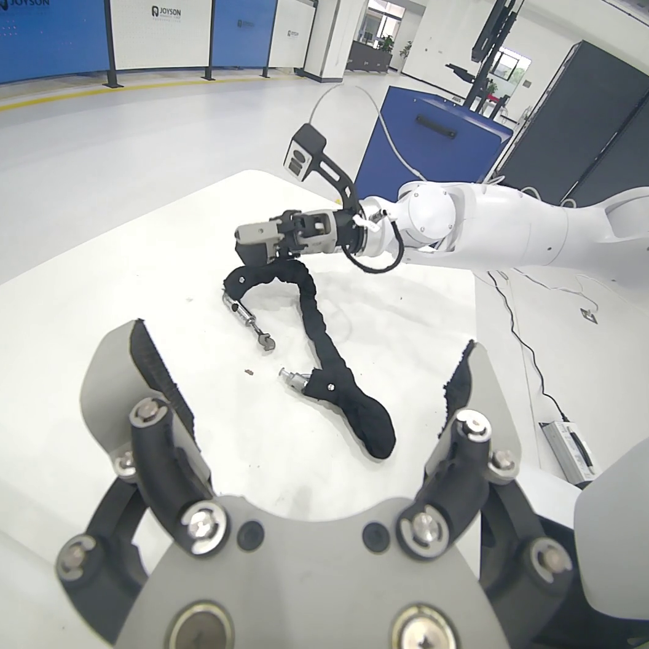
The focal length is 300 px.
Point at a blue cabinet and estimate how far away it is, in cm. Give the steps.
Location: (432, 140)
Edge pixels: (371, 136), (484, 176)
Apparent size = sqrt((484 - 371)^2 + (176 - 136)^2) = 120 px
Physical size: about 41.2 cm
Depth = focal length * physical size / apparent size = 300 * 41.2 / 120 = 103.0 cm
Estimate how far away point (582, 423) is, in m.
1.355
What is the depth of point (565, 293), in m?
2.254
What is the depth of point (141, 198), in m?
1.549
